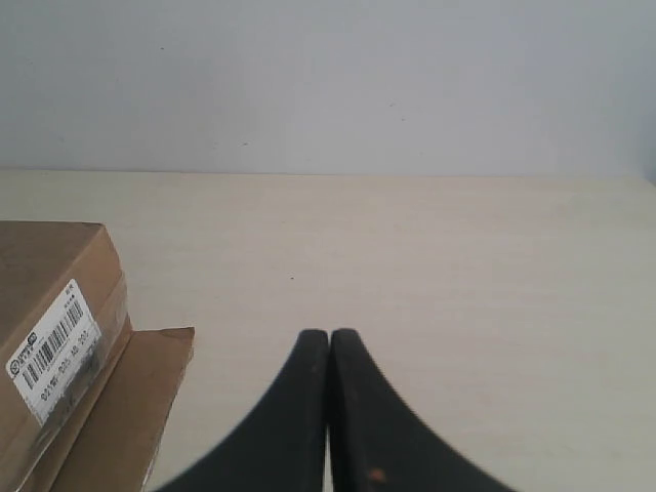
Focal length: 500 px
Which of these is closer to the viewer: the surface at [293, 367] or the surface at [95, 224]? the surface at [293, 367]
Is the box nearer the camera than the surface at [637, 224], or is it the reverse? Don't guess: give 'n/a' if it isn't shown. the box
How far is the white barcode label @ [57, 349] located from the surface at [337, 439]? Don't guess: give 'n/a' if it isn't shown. 26.6 centimeters
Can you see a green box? no
